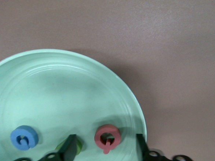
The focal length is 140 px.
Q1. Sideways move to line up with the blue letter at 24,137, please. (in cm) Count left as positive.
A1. 11

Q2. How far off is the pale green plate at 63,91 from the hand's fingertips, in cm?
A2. 7

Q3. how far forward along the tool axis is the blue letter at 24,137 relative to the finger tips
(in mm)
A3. 17

